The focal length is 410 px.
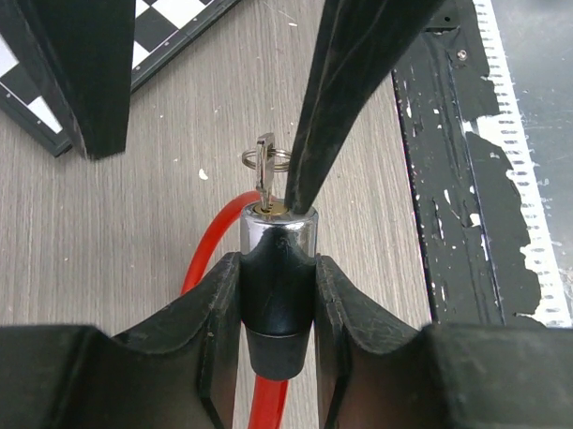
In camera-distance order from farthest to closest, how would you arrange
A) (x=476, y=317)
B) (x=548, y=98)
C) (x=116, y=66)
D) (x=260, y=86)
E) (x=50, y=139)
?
1. (x=548, y=98)
2. (x=260, y=86)
3. (x=476, y=317)
4. (x=50, y=139)
5. (x=116, y=66)

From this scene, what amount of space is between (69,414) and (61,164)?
363mm

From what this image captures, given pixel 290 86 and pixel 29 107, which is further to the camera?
pixel 290 86

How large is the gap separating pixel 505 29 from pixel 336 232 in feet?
1.003

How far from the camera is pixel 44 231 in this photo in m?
0.329

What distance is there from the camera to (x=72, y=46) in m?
0.078

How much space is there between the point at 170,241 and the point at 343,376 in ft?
0.979

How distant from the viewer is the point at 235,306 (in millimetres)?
115

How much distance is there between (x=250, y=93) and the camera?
1.263 ft

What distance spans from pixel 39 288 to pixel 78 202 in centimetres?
7.4

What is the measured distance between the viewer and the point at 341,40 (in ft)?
0.208

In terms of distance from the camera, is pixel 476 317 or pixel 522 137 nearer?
pixel 476 317

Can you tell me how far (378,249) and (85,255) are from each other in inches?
9.80

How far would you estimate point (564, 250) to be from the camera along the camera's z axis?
1.255 ft

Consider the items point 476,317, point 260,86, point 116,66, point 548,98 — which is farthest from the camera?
point 548,98

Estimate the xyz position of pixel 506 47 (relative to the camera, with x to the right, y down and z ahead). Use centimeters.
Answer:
(23.8, -18.1, 43.6)

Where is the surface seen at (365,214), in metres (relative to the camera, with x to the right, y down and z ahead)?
(0.072, 0.000, 0.369)

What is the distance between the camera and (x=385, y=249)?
36.4 cm

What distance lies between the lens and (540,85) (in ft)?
1.404

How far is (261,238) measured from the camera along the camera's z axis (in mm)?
121

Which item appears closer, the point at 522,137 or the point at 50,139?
the point at 50,139

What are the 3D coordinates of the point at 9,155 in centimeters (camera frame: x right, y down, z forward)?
(-23.7, -5.0, 34.1)

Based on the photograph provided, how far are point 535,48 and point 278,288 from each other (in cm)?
46.6
